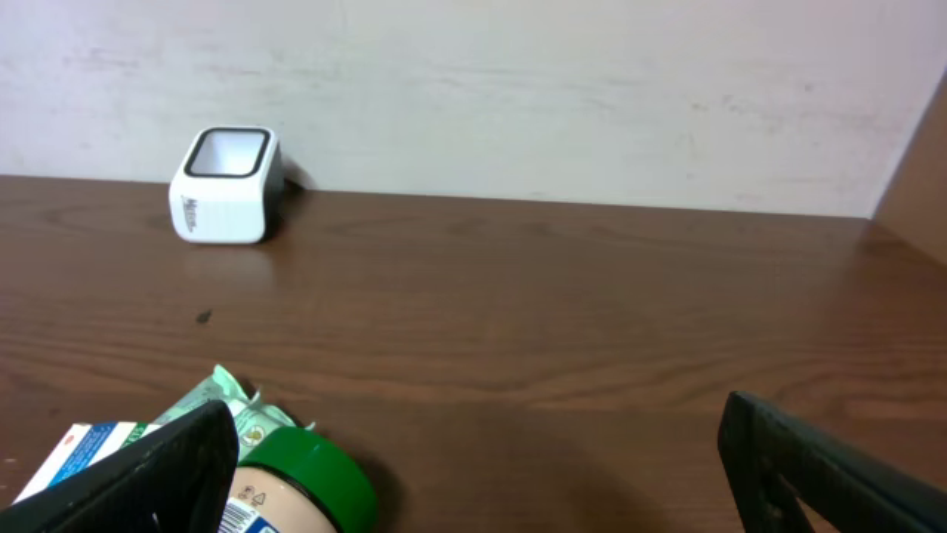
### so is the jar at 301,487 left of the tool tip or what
Yes.

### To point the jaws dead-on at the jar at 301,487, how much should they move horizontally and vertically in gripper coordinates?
It's 0.069 metres to the left and 0.093 metres down.

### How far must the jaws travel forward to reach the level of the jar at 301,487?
Close to 0.068 metres.

